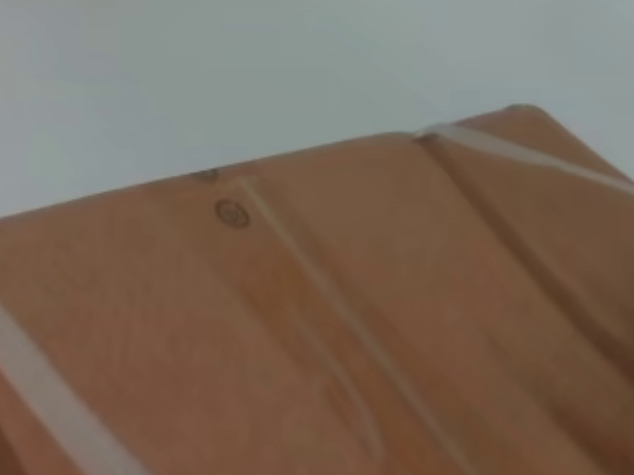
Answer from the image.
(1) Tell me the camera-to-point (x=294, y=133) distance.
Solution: I'd estimate 63.0 cm.
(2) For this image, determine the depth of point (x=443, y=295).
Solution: The depth is 53.4 cm.
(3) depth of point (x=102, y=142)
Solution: Maybe 54.4 cm.
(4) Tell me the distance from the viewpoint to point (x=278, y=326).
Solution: Somewhere near 46.5 cm.
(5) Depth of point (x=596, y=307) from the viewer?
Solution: Approximately 58.4 cm.
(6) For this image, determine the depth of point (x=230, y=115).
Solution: It's 61.5 cm away.
